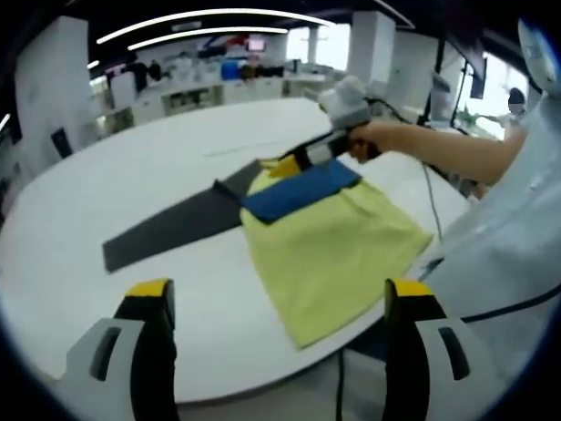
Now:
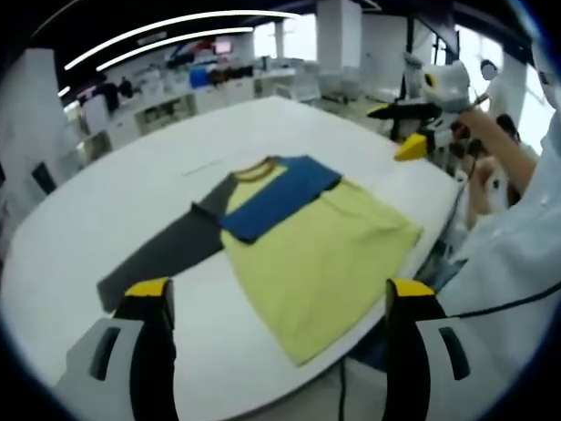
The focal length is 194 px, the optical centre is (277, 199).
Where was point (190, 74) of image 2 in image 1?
[222, 66]
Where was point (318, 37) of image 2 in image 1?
[350, 48]
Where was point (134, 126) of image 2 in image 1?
[160, 107]
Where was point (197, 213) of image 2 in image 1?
[219, 190]
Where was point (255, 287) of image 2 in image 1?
[268, 265]
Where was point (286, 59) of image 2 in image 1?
[317, 65]
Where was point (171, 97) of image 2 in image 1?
[200, 85]
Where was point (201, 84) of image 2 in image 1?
[231, 77]
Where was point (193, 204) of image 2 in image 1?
[216, 181]
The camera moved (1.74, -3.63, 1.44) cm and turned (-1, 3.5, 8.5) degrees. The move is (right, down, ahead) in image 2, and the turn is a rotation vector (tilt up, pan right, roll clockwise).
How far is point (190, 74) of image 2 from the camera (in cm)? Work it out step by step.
Match in image 1: (222, 66)
Lens distortion: too large to triangulate
Depth by eye ≈ 185.0 cm
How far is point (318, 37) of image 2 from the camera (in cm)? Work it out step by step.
Match in image 1: (350, 48)
Lens distortion: too large to triangulate
Depth by eye ≈ 326.4 cm
